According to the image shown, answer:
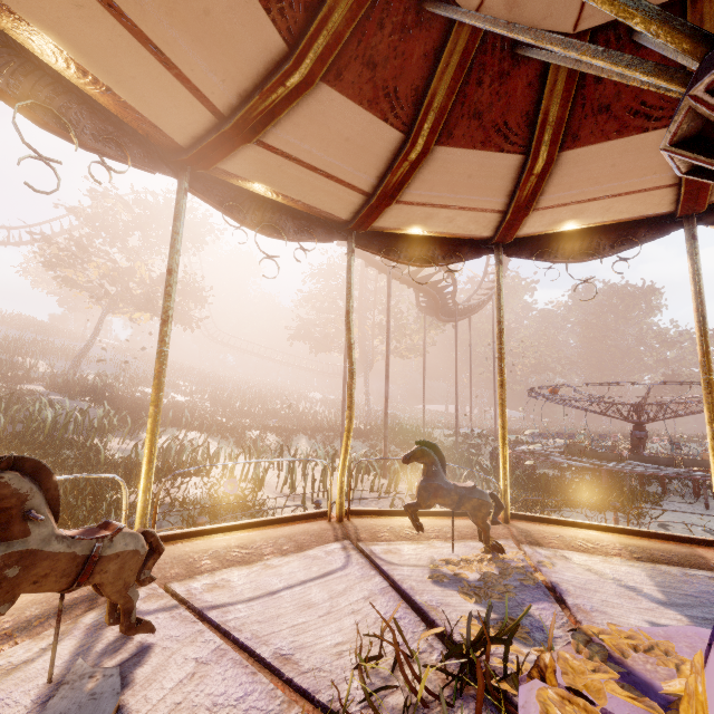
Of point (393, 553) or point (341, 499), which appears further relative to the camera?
point (341, 499)

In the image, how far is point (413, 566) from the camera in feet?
10.1

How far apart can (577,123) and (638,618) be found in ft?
12.0

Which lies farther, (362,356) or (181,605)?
(362,356)

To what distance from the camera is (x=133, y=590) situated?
6.20 ft

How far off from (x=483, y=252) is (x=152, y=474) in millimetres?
4550

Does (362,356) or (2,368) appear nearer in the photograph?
(2,368)

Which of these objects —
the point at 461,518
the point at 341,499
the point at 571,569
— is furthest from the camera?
the point at 461,518

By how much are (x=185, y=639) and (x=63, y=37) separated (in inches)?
142

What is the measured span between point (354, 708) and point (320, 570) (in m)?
1.35

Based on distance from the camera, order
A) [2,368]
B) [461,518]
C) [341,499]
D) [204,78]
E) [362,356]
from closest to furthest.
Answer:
1. [204,78]
2. [341,499]
3. [461,518]
4. [2,368]
5. [362,356]

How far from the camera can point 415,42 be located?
244 cm

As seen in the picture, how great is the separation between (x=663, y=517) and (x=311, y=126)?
1315 cm

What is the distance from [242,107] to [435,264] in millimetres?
2979

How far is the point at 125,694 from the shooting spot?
160 centimetres

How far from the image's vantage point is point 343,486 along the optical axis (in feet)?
13.0

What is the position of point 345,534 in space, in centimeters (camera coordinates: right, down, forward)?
(-12, 183, 368)

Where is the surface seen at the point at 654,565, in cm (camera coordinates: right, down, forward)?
(267, 187, 321)

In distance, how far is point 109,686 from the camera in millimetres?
1583

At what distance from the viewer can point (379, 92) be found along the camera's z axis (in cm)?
260

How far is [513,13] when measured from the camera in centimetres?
235

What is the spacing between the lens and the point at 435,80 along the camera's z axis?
2.60 metres

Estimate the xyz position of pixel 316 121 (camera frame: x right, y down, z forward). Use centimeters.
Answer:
(-31, -181, 274)
